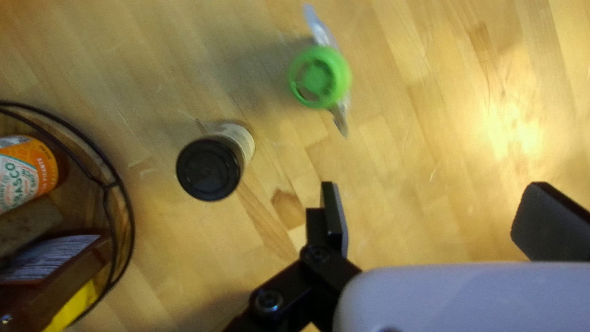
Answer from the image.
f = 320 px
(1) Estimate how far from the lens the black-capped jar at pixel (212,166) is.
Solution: 21.9 centimeters
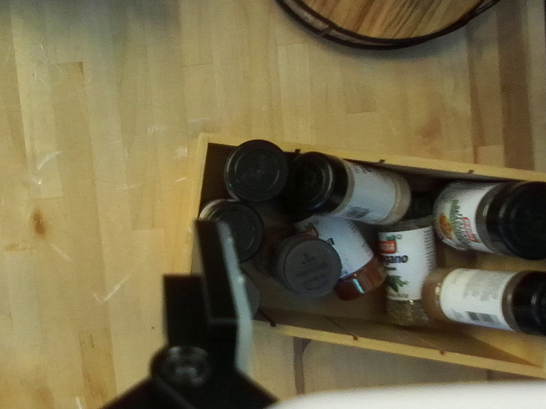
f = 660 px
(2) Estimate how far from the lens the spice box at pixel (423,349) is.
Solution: 51.7 centimeters
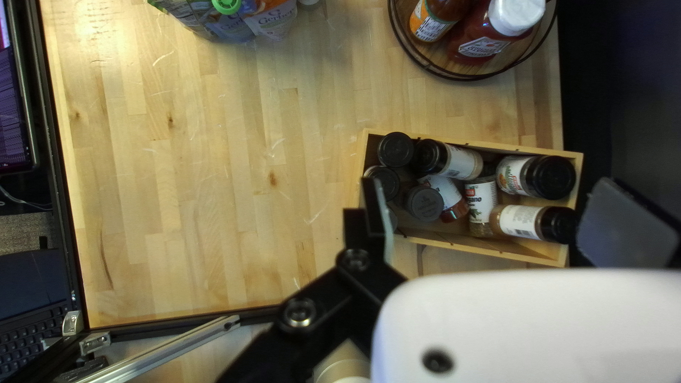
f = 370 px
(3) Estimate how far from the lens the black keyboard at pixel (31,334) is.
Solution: 74.8 centimeters
